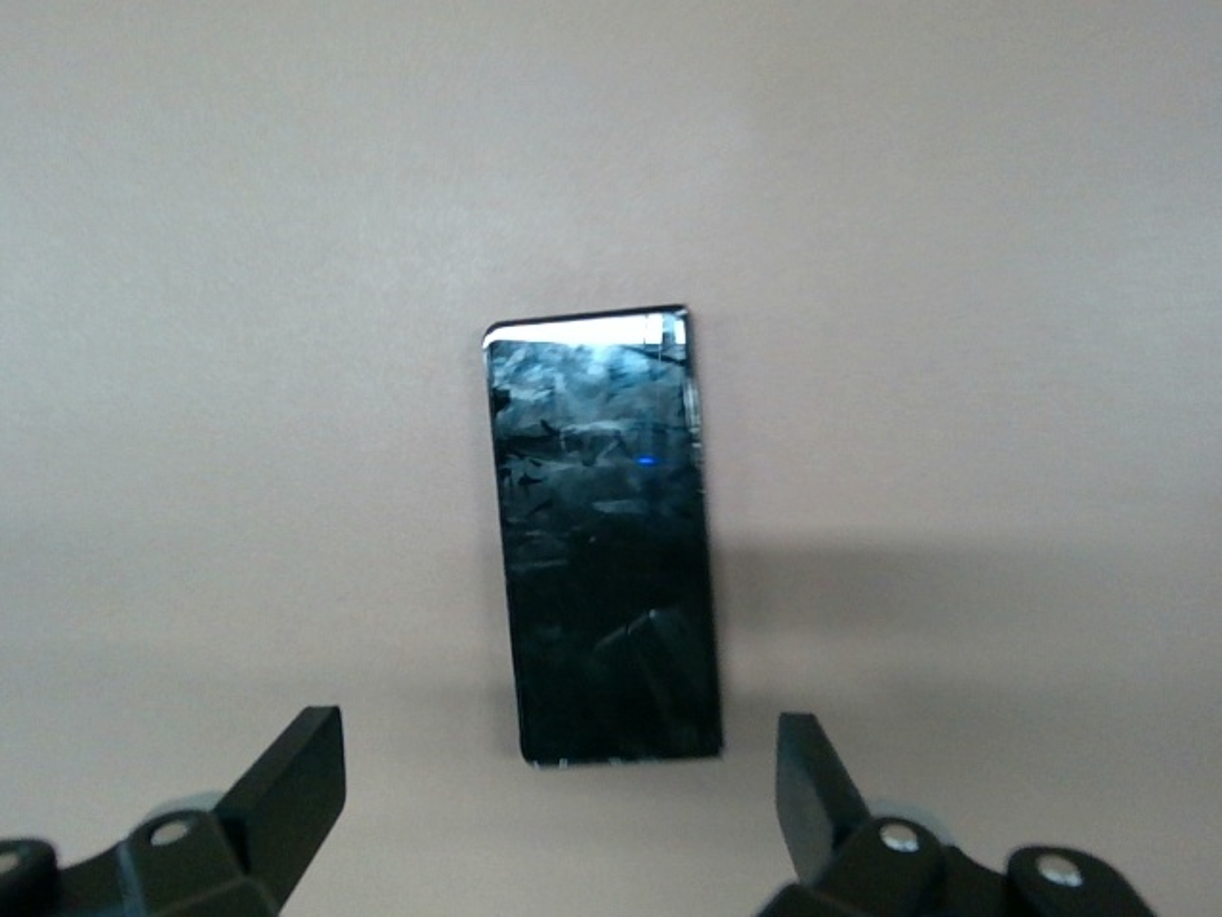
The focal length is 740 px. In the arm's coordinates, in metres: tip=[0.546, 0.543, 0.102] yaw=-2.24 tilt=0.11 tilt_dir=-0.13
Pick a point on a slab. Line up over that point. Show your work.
Slab: at (602, 537)
Spot straight below the gripper: (596, 628)
Offset right in the image ~ 0.002 m
Offset up in the image ~ 0.032 m
Image right, in the arm's axes = (cos(yaw), sin(yaw)) = (cos(-2.24), sin(-2.24)) = (-0.620, -0.784)
Image up, in the arm's axes = (-sin(yaw), cos(yaw)) = (0.784, -0.620)
Move = offset right * image right + offset up * image up = 0.002 * (-0.620, -0.784) + 0.032 * (0.784, -0.620) = (0.024, -0.021) m
New position = tip + move = (0.546, 0.543) + (0.024, -0.021) = (0.570, 0.522) m
Distance to move = sqrt(0.024**2 + (-0.021)**2) = 0.032 m
Lined up before the move (within 0.02 m)? 0.032 >= 0.02, so no
